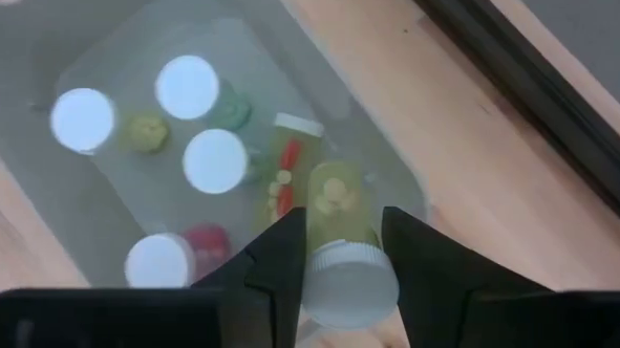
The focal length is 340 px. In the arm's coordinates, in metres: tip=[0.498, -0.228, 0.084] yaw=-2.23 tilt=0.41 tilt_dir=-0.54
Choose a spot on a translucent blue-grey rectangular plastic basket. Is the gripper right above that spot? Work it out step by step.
Translucent blue-grey rectangular plastic basket: at (70, 56)
Going straight down, the gripper lands at: (344, 218)
Error right in the picture ≈ -0.158 m
Error up in the picture ≈ 0.085 m
Picture right, in the arm's axes = (cos(yaw), sin(yaw)) = (cos(-2.23), sin(-2.23)) = (-0.612, -0.790)
Picture up, in the arm's axes = (-sin(yaw), cos(yaw)) = (0.790, -0.612)
Move = error right * picture right + error up * picture up = -0.158 * (-0.612, -0.790) + 0.085 * (0.790, -0.612) = (0.164, 0.073) m
New position = tip + move = (0.498, -0.228) + (0.164, 0.073) = (0.662, -0.155) m
Distance to move = sqrt(0.164^2 + 0.073^2) = 0.180 m
Lined up (within 0.02 m)? 0.180 >= 0.02, so no
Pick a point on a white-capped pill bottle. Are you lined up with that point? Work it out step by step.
White-capped pill bottle: at (345, 259)
Going straight down, the gripper lands at: (344, 218)
Error right in the picture ≈ -0.002 m
Error up in the picture ≈ -0.006 m
Picture right, in the arm's axes = (cos(yaw), sin(yaw)) = (cos(-2.23), sin(-2.23)) = (-0.612, -0.790)
Picture up, in the arm's axes = (-sin(yaw), cos(yaw)) = (0.790, -0.612)
Move = error right * picture right + error up * picture up = -0.002 * (-0.612, -0.790) + (-0.006) * (0.790, -0.612) = (-0.004, 0.005) m
New position = tip + move = (0.498, -0.228) + (-0.004, 0.005) = (0.494, -0.223) m
Distance to move = sqrt((-0.004)^2 + 0.005^2) = 0.006 m
Lined up (within 0.02 m)? 0.006 < 0.02, so yes
